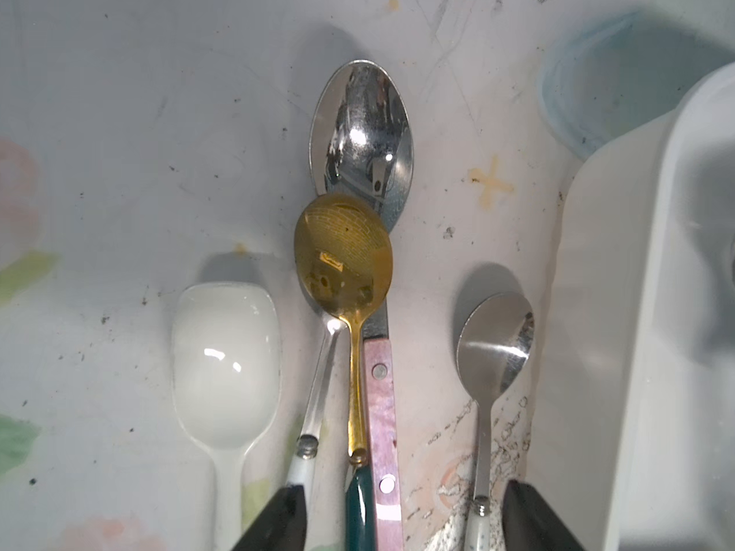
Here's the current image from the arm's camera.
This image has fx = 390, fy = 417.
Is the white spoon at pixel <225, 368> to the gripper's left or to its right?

Left

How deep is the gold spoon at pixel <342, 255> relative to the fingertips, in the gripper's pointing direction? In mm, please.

69 mm

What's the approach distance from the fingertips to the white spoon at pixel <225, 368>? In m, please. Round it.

0.05 m

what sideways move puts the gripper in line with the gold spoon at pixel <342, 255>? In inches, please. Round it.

1 in left

